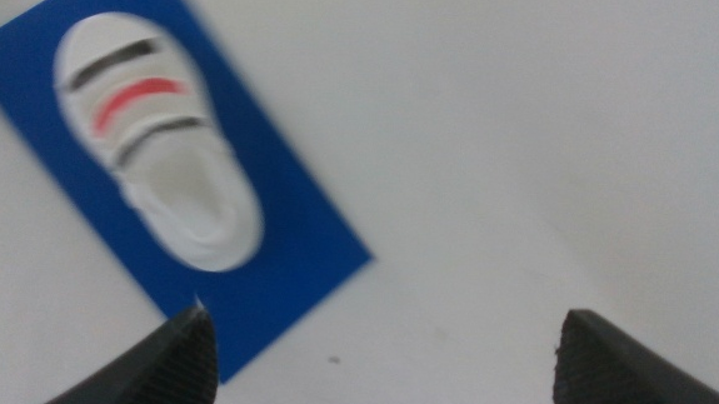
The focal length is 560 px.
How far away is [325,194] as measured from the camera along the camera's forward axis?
29.0cm

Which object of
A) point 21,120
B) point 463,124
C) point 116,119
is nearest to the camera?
point 116,119

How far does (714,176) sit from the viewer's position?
34.8 centimetres

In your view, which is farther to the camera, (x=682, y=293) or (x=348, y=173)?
(x=682, y=293)

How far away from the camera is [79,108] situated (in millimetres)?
224

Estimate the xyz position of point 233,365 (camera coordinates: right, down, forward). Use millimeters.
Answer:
(-62, 80, 276)

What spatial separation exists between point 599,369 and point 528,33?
0.835 feet

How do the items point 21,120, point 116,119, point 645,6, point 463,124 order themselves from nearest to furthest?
point 116,119, point 21,120, point 463,124, point 645,6

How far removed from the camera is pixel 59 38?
0.26 meters

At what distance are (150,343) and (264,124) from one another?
0.649 feet

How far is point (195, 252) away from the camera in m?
0.25

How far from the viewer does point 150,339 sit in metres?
0.10

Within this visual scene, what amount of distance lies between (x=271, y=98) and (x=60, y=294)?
136 millimetres

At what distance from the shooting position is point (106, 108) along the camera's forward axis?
0.728 feet

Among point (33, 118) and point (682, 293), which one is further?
point (682, 293)

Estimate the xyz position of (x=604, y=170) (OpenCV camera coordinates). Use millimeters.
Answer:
(141, -18, 329)

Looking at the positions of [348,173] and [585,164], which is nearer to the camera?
[348,173]

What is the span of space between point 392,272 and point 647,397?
0.692ft

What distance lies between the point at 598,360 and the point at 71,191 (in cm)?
23.9

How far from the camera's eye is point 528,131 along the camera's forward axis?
1.044 feet

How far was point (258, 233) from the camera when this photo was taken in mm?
280

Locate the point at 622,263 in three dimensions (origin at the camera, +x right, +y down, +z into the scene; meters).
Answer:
(0.152, 0.035, 0.331)

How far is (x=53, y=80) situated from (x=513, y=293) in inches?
10.05
